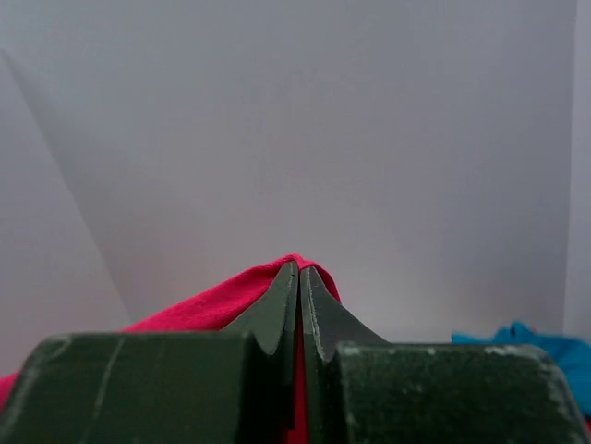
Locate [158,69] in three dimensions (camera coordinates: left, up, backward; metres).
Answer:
(0.303, 0.331, -0.755)

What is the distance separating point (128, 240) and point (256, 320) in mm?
1032

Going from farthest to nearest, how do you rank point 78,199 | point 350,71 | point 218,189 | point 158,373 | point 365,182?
point 78,199 > point 218,189 > point 365,182 > point 350,71 > point 158,373

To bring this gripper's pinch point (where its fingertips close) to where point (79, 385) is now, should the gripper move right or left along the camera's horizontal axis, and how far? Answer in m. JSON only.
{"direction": "left", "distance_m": 0.018}

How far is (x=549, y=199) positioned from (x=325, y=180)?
1.455ft

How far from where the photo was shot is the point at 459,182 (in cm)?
72.5

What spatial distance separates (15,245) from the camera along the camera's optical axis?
85.3cm

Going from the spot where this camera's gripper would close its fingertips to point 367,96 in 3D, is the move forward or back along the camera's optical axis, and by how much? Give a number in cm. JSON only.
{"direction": "forward", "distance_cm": 53.8}

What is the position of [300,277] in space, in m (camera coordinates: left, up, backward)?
(0.001, -0.019, -0.142)

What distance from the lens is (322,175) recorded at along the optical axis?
783 millimetres

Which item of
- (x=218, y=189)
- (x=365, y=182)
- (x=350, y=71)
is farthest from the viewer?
(x=218, y=189)

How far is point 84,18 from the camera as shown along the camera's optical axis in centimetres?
73.9

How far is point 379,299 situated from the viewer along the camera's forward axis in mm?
904

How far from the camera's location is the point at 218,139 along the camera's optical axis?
2.618ft

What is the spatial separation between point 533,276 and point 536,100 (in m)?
0.373

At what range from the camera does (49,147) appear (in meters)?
0.920

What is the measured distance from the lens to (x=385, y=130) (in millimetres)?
710

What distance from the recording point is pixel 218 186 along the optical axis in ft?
2.807

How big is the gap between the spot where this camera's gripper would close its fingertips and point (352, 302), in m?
0.807

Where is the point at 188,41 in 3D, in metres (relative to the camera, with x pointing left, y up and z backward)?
(0.226, 0.369, -0.713)

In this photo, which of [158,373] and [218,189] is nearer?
[158,373]

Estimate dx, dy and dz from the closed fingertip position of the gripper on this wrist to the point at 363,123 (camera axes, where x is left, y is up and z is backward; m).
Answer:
(-0.120, 0.222, -0.563)

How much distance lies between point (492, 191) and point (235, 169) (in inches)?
21.49

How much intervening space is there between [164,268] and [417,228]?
691mm

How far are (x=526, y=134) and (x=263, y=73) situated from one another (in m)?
0.506

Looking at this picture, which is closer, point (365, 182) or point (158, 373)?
point (158, 373)

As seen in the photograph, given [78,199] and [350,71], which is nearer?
[350,71]
